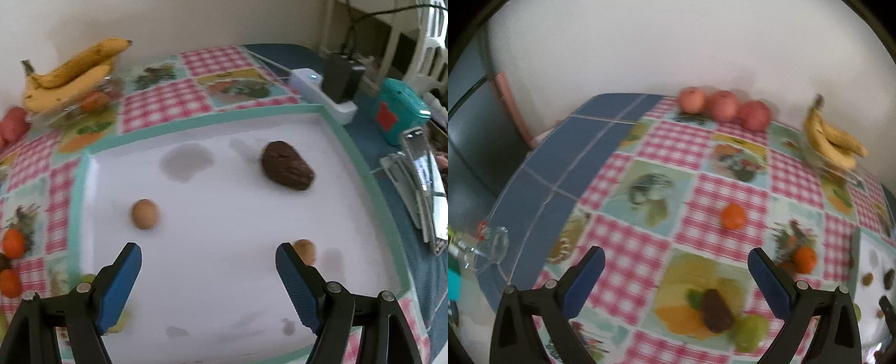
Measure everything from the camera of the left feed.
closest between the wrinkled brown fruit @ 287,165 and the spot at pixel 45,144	The wrinkled brown fruit @ 287,165.
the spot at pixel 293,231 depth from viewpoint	173 millimeters.
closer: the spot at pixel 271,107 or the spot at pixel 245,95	The spot at pixel 271,107.
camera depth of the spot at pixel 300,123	238 millimeters.
